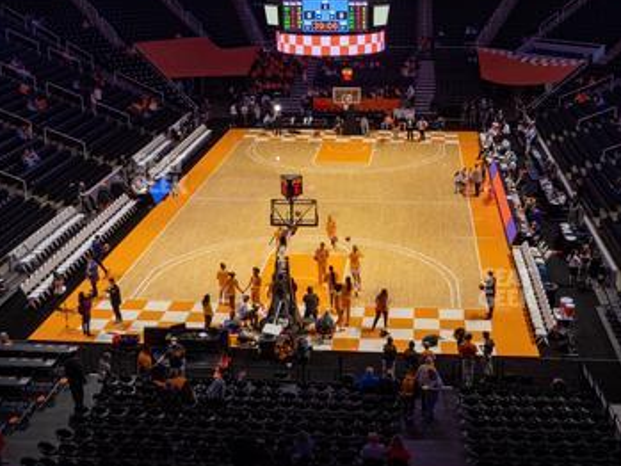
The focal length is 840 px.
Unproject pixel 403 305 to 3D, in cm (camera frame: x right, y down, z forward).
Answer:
(221, 171, 1999)

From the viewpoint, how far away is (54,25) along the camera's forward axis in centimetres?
3858

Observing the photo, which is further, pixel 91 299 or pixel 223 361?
pixel 91 299

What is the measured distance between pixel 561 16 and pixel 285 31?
2783 cm

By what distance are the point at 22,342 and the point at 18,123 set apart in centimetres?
1359

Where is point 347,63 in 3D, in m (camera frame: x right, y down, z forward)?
(1.96, -8.91, 43.68)

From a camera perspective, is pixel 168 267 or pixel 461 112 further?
pixel 461 112

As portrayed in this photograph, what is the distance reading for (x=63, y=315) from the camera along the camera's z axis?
20.0 metres

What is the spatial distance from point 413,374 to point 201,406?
12.5ft

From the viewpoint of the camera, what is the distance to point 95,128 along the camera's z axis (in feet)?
103

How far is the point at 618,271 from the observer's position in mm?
20484

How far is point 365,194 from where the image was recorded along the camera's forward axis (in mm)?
28367

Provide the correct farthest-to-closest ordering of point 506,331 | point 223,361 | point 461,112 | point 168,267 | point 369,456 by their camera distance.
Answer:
1. point 461,112
2. point 168,267
3. point 506,331
4. point 223,361
5. point 369,456

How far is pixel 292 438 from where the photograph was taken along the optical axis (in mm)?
12320

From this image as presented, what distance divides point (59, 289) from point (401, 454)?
39.3ft

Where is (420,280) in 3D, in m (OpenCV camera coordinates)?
(2.80, 1.19, 21.27)

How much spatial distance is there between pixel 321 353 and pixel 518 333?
14.6ft

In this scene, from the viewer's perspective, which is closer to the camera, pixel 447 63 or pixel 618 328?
pixel 618 328

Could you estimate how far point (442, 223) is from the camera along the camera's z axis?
25468 millimetres

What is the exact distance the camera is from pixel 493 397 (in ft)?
47.6

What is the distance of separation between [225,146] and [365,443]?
81.0 feet

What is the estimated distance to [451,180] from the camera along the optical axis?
30.0 m

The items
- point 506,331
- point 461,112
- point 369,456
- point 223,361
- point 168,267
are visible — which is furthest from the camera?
point 461,112
